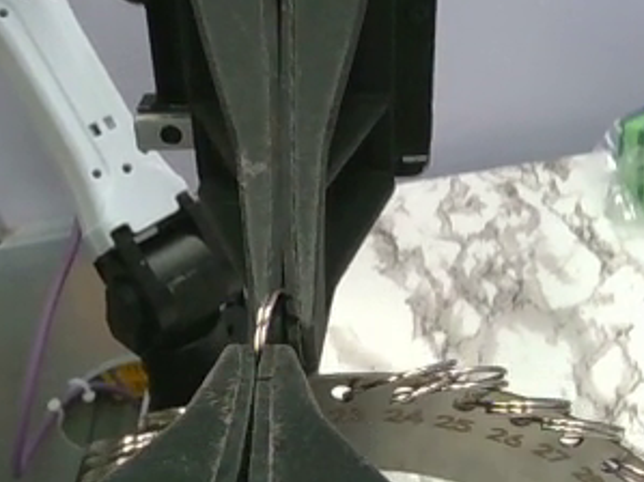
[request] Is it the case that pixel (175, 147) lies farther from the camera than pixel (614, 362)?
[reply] nope
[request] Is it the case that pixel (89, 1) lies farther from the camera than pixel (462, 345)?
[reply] yep
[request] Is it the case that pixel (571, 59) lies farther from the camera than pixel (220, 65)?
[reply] yep
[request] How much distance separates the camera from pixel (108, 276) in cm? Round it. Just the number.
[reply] 52
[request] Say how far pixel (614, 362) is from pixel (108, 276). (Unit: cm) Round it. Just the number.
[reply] 33
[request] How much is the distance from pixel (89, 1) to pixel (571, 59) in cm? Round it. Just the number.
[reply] 44
